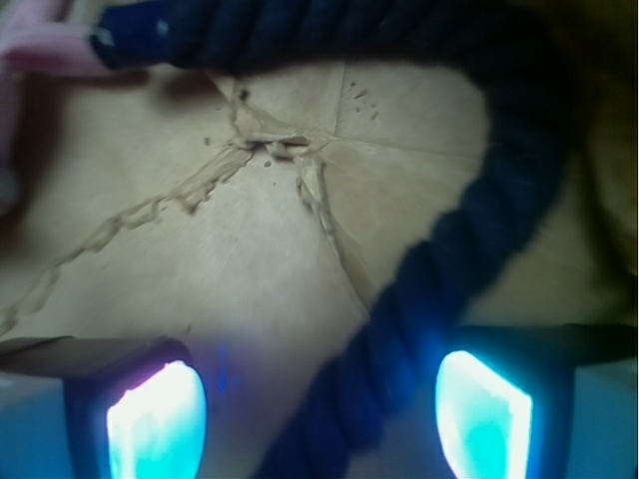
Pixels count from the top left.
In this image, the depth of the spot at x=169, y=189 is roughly 8.0 centimeters.
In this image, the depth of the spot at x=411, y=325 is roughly 7.5 centimeters.
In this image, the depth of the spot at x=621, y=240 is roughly 6.6 centimeters.
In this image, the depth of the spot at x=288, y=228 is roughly 8.0 centimeters.
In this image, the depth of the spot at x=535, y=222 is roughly 7.7 centimeters.
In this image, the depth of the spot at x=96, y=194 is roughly 8.0 centimeters.
